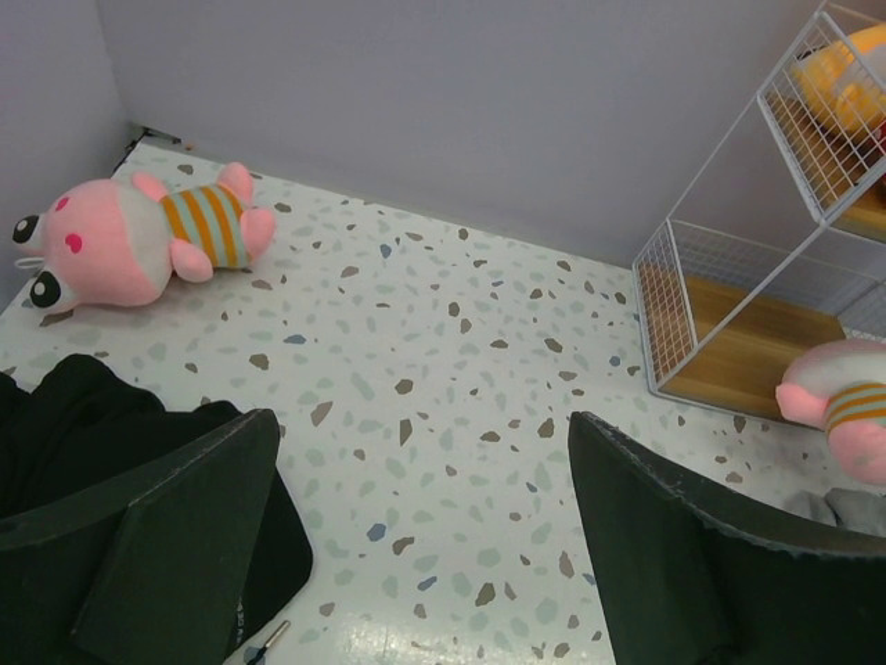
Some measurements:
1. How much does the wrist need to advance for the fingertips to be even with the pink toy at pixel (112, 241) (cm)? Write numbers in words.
twenty-five centimetres
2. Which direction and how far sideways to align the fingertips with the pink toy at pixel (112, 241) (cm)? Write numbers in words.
twenty-five centimetres to the left
